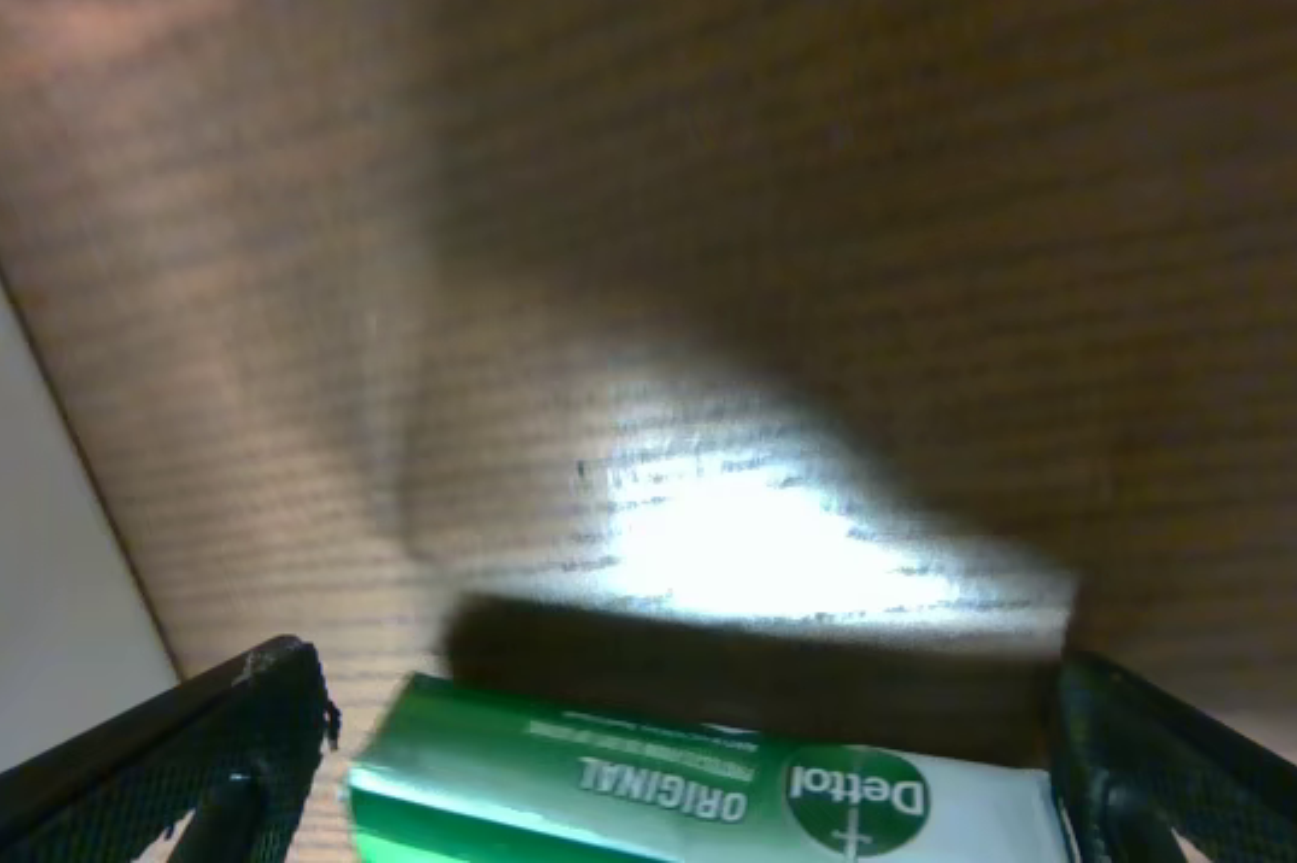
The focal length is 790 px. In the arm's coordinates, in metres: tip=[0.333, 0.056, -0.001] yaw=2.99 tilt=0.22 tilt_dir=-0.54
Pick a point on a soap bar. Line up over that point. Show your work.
Soap bar: pixel (500, 777)
Where the gripper would land: (696, 649)
Offset right in the image: about -0.022 m
Offset up in the image: about -0.009 m
Image right, in the arm's axes = (cos(yaw), sin(yaw)) = (cos(2.99), sin(2.99)) = (-0.989, 0.151)
Image up, in the arm's axes = (-sin(yaw), cos(yaw)) = (-0.151, -0.989)
Move = offset right * image right + offset up * image up = -0.022 * (-0.989, 0.151) + (-0.009) * (-0.151, -0.989) = (0.023, 0.006) m
Target = tip + move = (0.333, 0.056) + (0.023, 0.006) = (0.356, 0.062) m
Length of the move = sqrt(0.023^2 + 0.006^2) = 0.024 m
Lined up before the move (within 0.02 m)? 0.024 >= 0.02, so no
